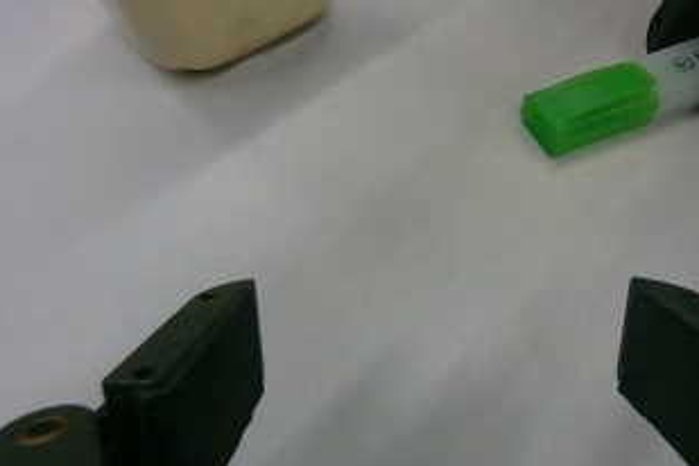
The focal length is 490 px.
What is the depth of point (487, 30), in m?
0.22
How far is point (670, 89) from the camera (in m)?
0.17
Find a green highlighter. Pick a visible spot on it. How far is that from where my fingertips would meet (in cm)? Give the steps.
Where the fingertips would meet: at (444, 304), depth ~ 11.4 cm
Green highlighter: at (623, 96), depth ~ 17.1 cm
Forward = object depth - fingertip depth = 17.1 - 11.4 = 5.7 cm
Right of the fingertips ~ 6.7 cm
Down from the fingertips ~ -6.9 cm
Straight-line distance = sqrt(forward**2 + right**2 + down**2) = sqrt(5.7**2 + 6.7**2 + (-6.9)**2) = 11.2 cm
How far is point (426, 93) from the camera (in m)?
0.20
